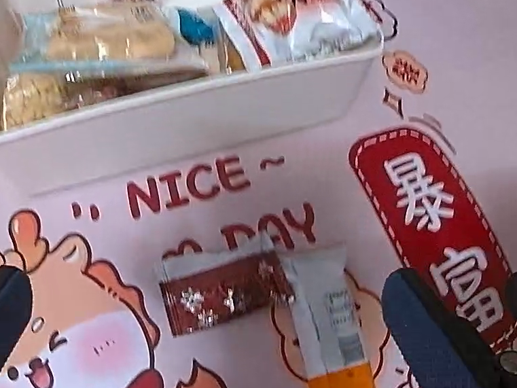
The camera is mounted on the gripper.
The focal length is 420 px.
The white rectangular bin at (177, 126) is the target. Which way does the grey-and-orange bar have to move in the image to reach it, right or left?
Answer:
Left.
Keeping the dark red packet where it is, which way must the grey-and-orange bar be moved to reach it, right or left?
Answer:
Left.
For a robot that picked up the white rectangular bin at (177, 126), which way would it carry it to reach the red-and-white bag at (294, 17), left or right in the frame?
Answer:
Right.
